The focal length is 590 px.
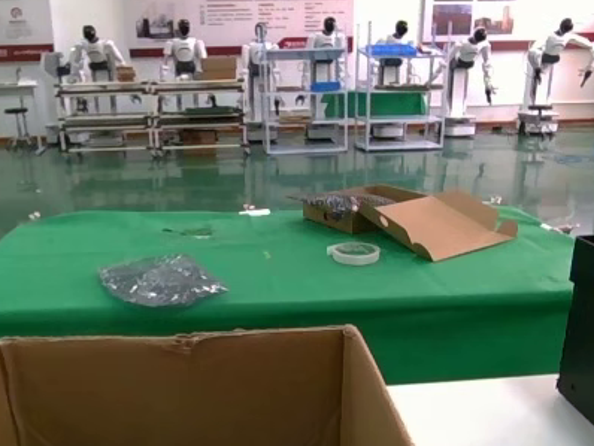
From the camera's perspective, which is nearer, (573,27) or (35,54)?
(35,54)

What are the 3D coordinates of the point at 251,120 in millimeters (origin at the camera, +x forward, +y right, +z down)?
(7142, -555, -1223)

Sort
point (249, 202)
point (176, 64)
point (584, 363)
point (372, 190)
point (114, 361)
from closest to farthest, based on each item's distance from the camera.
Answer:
point (114, 361), point (584, 363), point (372, 190), point (249, 202), point (176, 64)

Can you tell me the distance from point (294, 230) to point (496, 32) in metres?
7.227

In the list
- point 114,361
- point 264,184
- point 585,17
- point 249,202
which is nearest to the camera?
point 114,361

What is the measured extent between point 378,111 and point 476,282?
19.926 ft

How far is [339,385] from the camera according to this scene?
1.302ft

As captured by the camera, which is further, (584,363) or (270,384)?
(584,363)

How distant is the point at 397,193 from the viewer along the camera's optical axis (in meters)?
1.408

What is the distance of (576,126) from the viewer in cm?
797.3

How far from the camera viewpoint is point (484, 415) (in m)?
0.563

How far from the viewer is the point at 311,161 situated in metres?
6.459

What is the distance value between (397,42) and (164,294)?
21.934 ft

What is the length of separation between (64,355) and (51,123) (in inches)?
295.49

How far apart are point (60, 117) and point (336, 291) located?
6.845m

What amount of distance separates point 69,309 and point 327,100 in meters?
6.419

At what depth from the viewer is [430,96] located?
7.265m

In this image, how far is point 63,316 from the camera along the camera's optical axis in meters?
0.838

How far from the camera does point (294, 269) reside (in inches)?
40.50

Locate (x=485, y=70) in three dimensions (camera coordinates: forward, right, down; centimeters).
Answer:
(747.4, 228.2, -183.3)

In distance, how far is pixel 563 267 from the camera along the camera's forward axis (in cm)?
104.7

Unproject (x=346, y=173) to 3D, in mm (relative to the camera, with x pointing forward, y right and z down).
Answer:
(5801, 476, -466)

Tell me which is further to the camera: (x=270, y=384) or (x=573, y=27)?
(x=573, y=27)
